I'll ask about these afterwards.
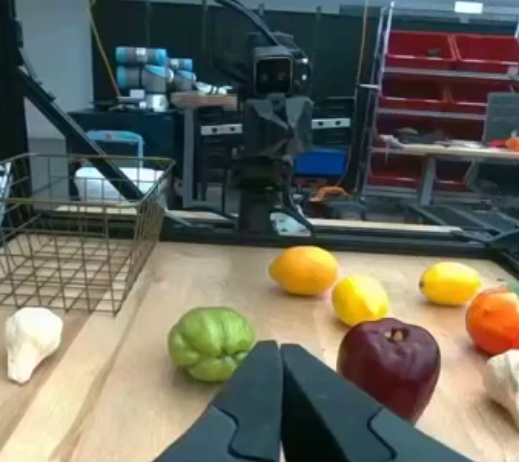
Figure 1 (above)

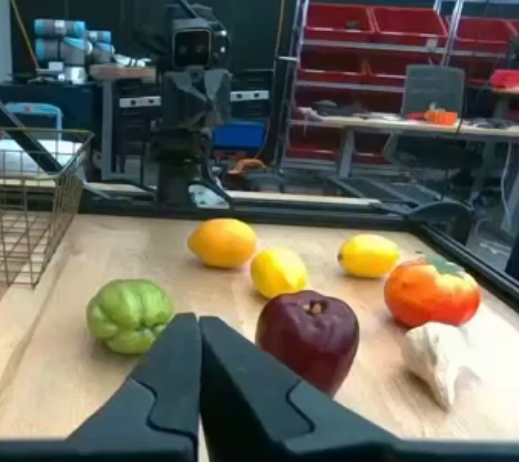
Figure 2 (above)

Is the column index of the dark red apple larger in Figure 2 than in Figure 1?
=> no
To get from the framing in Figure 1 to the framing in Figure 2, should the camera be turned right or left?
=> right
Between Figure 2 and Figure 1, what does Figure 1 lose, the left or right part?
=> right
